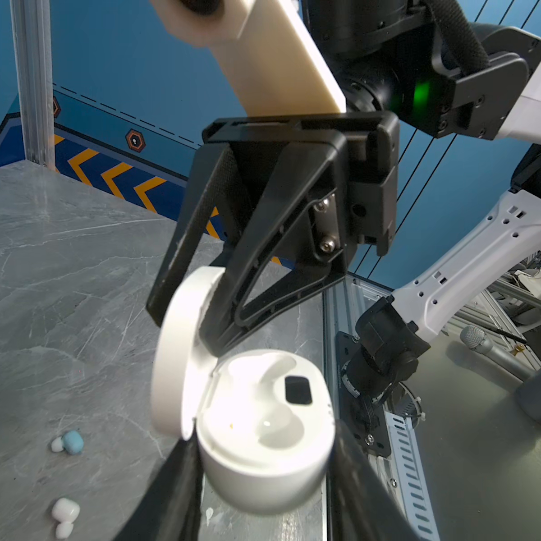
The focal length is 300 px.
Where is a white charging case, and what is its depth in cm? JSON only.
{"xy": [254, 404], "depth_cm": 8.5}
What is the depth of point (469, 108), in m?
0.181
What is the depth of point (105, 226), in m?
0.581
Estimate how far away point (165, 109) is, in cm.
63.9
